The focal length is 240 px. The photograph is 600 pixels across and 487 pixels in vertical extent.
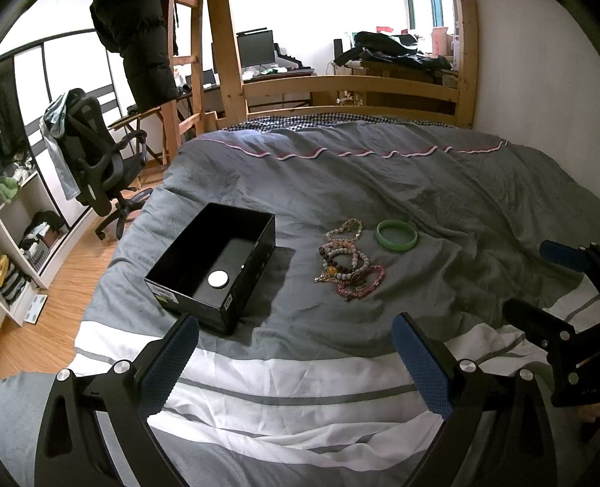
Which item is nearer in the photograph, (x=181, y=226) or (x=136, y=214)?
(x=181, y=226)

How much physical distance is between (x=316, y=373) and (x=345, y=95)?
1.970m

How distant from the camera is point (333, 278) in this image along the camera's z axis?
34.2 cm

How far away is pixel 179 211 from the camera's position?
0.395 m

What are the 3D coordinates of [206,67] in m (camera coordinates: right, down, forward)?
(-0.816, -1.573, 1.620)

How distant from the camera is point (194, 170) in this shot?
434 mm

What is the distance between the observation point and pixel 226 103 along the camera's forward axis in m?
0.899

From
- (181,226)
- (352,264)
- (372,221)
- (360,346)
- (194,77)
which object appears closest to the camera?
(360,346)

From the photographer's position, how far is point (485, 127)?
0.792m

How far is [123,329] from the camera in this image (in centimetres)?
22.9

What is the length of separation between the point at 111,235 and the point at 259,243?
172.8cm

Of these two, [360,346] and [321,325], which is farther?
[321,325]

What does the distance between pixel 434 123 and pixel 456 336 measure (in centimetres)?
94.9

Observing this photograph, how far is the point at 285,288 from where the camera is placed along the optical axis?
1.095 feet

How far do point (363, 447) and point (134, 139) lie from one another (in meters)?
2.996

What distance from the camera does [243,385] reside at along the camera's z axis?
0.685ft

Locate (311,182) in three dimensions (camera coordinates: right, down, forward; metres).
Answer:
(0.024, -0.128, 0.502)

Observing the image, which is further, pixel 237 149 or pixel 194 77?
pixel 194 77

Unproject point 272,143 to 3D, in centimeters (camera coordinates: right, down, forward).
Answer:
(-7.6, -28.4, 64.5)

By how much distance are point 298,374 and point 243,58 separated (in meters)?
2.171

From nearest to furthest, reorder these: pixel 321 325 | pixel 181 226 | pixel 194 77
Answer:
pixel 321 325 → pixel 181 226 → pixel 194 77

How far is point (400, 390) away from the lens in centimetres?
21.3

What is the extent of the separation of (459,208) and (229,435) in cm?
51.8
